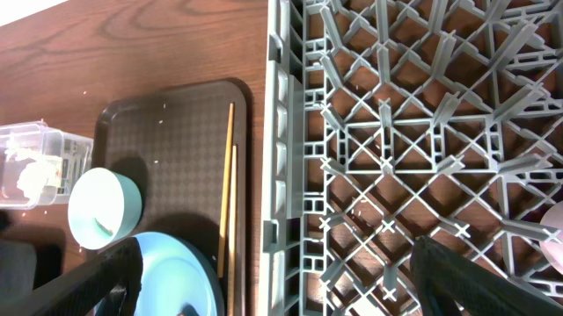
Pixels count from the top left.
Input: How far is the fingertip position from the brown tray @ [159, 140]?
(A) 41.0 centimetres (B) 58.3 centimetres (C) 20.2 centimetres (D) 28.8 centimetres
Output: A
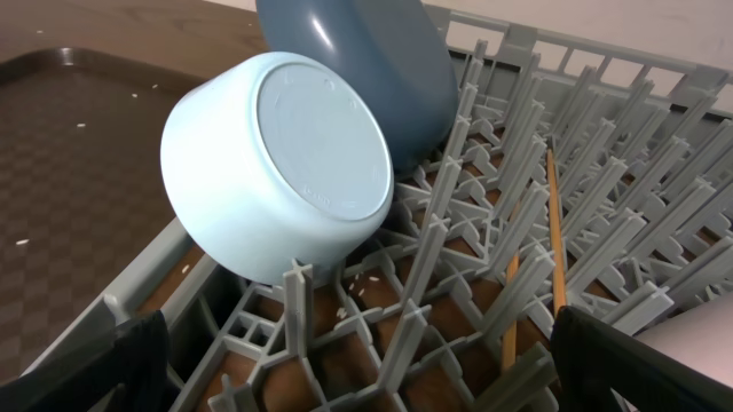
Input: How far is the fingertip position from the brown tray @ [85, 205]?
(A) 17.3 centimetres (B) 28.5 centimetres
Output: B
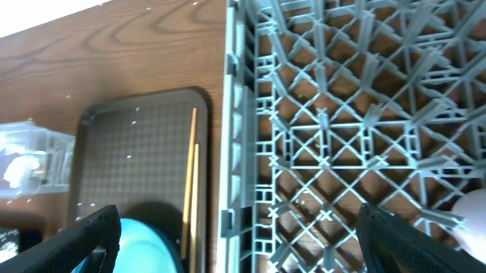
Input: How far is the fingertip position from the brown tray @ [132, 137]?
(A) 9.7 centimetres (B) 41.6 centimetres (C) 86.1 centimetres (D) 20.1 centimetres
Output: B
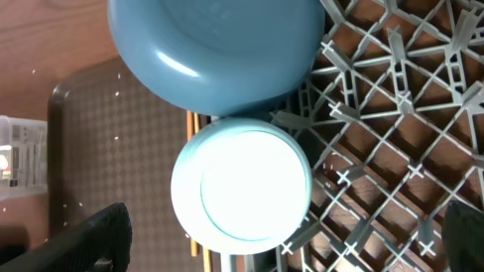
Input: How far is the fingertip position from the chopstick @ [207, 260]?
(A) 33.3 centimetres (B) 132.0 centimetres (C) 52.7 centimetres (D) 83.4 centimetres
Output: A
